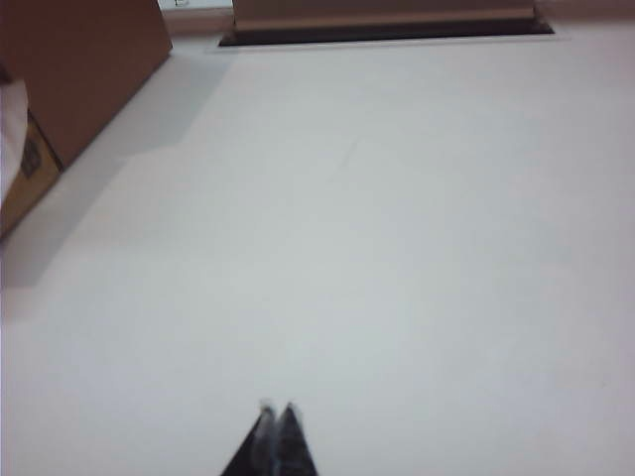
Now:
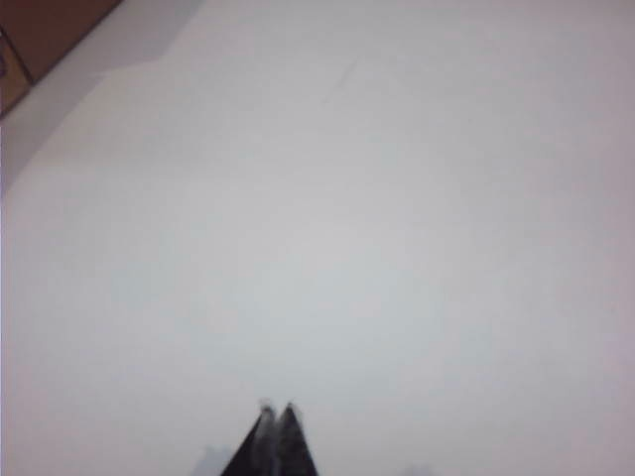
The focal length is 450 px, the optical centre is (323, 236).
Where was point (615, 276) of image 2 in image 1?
[608, 349]
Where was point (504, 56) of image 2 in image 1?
[495, 130]
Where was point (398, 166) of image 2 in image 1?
[400, 242]
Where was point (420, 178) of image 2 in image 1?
[421, 255]
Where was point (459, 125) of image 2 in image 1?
[456, 200]
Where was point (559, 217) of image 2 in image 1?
[552, 291]
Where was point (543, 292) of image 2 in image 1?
[540, 367]
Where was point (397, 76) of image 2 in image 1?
[396, 153]
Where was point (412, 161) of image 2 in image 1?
[413, 237]
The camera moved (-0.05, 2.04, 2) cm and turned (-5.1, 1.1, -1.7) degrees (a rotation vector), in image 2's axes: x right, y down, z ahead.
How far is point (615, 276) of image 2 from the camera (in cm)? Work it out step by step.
Same point in image 1: (608, 349)
Lens distortion: small
Without the rotation = (608, 349) rotated by (5.1, -1.1, 1.7) degrees = (588, 314)
Disparity in y = 314 − 276 = 38 px
Pixels from centre = 314 − 236 = 78 px
Depth = (focal length × move down − pixels from centre × move ahead) / disparity = (450 × 2.04 − 78 × 2) / 38 = (918 − 156) / 38 = 762 / 38 = 20.1 cm
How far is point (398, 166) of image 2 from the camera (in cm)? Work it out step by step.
Same point in image 1: (400, 242)
Lens distortion: small
Without the rotation = (400, 242) rotated by (5.1, -1.1, 1.7) degrees = (392, 204)
Disparity in y = 204 − 166 = 38 px
Pixels from centre = 204 − 236 = -32 px
Depth = (focal length × move down − pixels from centre × move ahead) / disparity = (450 × 2.04 − (-32) × 2) / 38 = (918 − (-64)) / 38 = 982 / 38 = 25.8 cm
